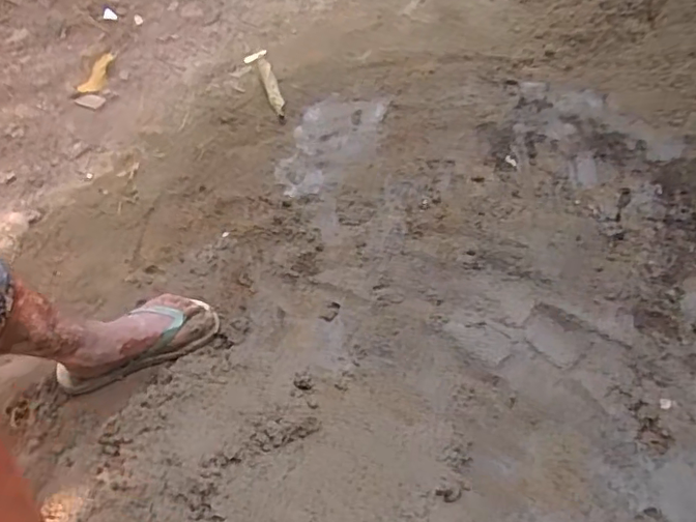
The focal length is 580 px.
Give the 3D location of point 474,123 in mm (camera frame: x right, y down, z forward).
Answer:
(281, -304, 1294)

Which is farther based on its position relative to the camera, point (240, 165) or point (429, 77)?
point (429, 77)

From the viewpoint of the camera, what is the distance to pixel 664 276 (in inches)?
41.08

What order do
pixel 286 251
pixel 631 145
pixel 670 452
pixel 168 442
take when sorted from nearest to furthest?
pixel 168 442 → pixel 670 452 → pixel 286 251 → pixel 631 145

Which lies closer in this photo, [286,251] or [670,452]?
[670,452]

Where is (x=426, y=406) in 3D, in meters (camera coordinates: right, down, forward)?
(0.127, 0.236, 0.947)

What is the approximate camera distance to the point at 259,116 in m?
1.30

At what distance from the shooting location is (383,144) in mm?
1256

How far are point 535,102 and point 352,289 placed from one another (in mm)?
632

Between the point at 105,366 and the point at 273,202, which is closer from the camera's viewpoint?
the point at 105,366

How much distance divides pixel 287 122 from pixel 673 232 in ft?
2.63

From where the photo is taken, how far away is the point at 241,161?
1246 millimetres

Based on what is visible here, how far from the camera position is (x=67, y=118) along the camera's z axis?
135.8 cm

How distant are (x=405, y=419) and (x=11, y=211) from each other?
0.90 meters

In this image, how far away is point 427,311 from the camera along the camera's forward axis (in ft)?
3.42

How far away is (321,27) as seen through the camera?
1465mm

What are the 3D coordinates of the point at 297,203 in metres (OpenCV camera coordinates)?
(-0.100, -0.114, 1.161)

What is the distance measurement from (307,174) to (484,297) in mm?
439

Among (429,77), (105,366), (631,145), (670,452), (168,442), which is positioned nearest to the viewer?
(168,442)

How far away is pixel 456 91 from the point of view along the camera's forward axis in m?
1.34

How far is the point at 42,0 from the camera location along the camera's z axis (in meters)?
1.62

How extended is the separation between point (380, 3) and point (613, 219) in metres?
0.83

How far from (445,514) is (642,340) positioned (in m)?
0.48
